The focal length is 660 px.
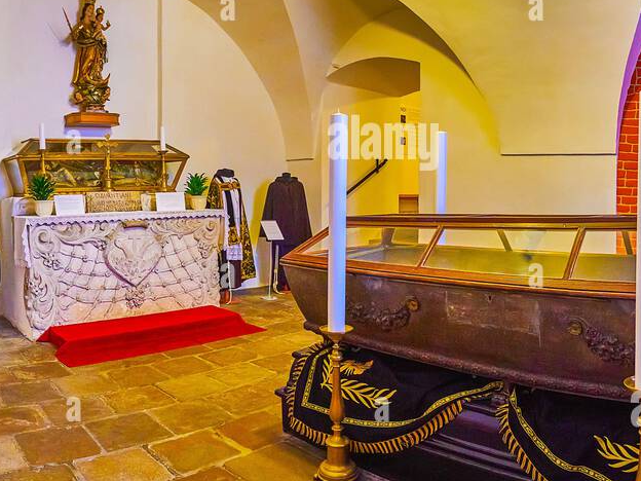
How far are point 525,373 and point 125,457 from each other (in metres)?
1.90

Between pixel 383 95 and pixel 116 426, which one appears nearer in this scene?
pixel 116 426

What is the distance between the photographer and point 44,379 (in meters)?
4.54

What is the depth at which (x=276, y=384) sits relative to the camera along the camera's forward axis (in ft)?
14.0

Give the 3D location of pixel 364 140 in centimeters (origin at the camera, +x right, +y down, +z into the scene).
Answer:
(69, -154, 985)

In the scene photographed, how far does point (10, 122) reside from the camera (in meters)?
6.69

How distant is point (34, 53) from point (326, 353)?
5189mm

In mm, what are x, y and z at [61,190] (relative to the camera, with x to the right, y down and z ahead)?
(-2468, -502, 6568)

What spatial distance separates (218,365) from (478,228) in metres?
2.67

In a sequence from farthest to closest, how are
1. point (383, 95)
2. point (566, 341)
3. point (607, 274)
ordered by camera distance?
point (383, 95) > point (607, 274) > point (566, 341)

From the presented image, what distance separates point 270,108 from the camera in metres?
7.95

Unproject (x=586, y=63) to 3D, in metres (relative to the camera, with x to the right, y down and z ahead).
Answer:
(2.24, -1.49, 5.21)

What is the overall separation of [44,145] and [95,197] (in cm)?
84

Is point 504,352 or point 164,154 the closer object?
point 504,352

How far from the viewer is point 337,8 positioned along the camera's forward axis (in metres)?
6.95

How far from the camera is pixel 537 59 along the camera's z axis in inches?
213

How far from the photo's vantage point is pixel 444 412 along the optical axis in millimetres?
2528

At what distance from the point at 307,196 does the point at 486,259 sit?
17.1 feet

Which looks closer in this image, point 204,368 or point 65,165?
point 204,368

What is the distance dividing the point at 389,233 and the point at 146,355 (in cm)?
242

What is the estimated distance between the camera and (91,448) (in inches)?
131

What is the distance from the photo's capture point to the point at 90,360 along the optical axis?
16.3ft

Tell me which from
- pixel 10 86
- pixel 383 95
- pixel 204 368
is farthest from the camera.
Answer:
pixel 383 95
